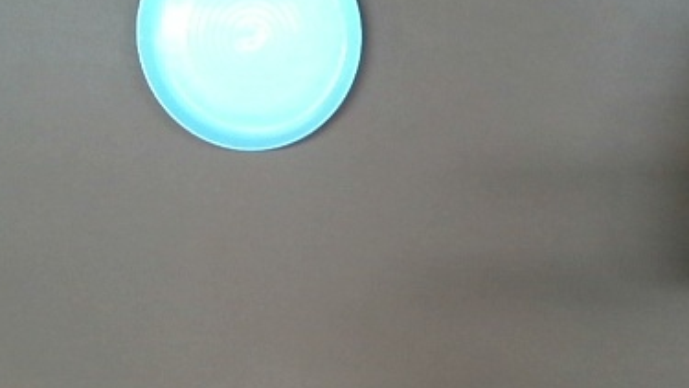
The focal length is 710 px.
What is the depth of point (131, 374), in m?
0.67
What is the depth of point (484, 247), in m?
0.63
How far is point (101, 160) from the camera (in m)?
0.62
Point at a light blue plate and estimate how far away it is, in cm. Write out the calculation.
Location: (248, 19)
Endpoints: (136, 34), (361, 34)
Span in pixels = 361 − 136 = 225 px
True span ≈ 18.4 cm
Distance = focal length × true span / span in pixels = 710 × 18.4 / 225 = 58.1 cm
